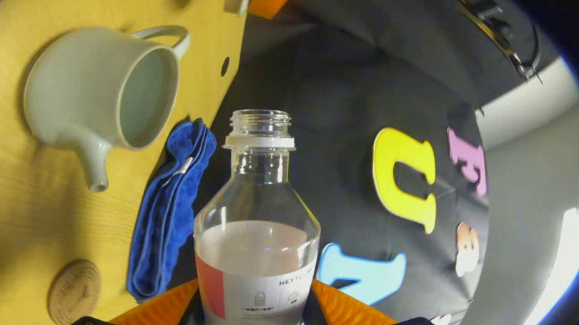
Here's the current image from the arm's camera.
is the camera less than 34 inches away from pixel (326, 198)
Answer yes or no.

yes

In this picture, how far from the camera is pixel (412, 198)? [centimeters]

58.5 centimeters

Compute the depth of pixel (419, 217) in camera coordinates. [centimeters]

57.3 centimeters

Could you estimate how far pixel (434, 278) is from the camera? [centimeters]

52.3 centimeters

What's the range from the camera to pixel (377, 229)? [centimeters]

51.3 centimeters

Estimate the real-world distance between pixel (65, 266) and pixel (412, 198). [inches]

28.3 inches

